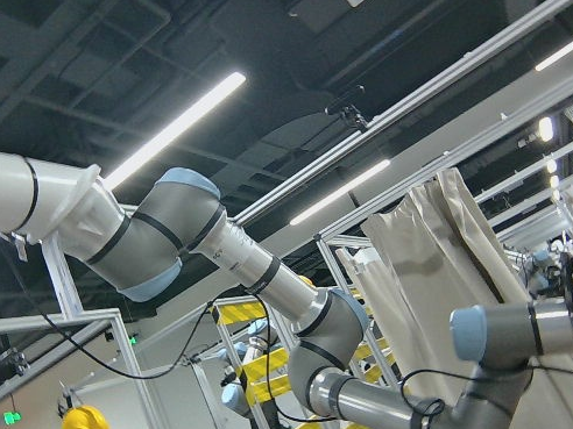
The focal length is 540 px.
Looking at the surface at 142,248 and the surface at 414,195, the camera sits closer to the surface at 142,248.
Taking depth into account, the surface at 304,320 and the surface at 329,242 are 4 ft apart.
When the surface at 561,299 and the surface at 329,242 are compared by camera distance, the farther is the surface at 329,242.
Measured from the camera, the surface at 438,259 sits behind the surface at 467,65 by 2 ft.
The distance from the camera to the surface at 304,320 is 3 ft.
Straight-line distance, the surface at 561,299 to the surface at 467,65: 3 ft.
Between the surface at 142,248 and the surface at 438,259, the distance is 5 ft.
